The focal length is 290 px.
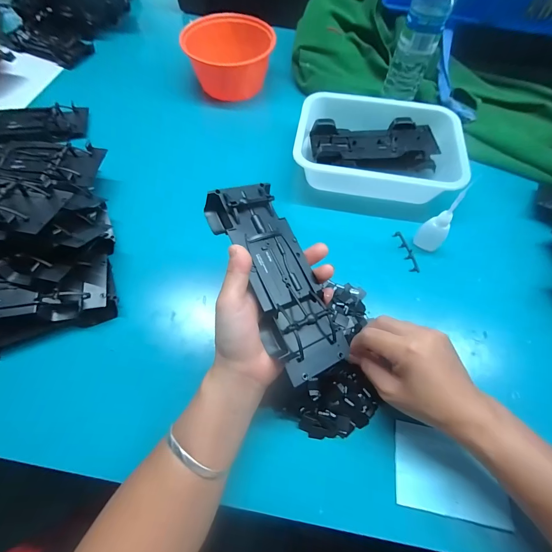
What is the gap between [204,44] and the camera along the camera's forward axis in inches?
20.81

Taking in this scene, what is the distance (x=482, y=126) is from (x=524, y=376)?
436 millimetres

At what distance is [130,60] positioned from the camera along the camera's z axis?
63.6 centimetres

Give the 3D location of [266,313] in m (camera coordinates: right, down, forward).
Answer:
(-0.008, 0.033, 0.253)

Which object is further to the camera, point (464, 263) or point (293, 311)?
point (464, 263)

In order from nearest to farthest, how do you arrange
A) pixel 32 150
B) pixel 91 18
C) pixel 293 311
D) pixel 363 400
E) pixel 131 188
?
pixel 293 311 → pixel 363 400 → pixel 32 150 → pixel 131 188 → pixel 91 18

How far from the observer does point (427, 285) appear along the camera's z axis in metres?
0.384

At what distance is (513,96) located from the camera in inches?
21.62

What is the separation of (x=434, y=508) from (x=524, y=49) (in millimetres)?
859

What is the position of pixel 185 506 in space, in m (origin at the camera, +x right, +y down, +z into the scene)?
(-0.070, 0.180, 0.224)

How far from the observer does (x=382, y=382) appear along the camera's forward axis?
26.7 centimetres

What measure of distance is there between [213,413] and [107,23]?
2.969ft

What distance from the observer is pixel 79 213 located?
0.345 meters

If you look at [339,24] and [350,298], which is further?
[339,24]

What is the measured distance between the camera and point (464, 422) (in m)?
0.231

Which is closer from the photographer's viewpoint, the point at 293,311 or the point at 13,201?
the point at 293,311

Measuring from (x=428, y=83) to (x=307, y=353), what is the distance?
58.7 cm

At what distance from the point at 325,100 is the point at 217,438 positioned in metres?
0.505

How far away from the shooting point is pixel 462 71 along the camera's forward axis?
1.921 ft

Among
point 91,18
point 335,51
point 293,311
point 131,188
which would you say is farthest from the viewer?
point 91,18

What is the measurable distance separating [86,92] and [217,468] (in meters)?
0.683

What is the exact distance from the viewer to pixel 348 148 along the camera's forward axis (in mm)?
451

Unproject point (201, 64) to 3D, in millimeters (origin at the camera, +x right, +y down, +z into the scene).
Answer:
(-133, -379, 516)
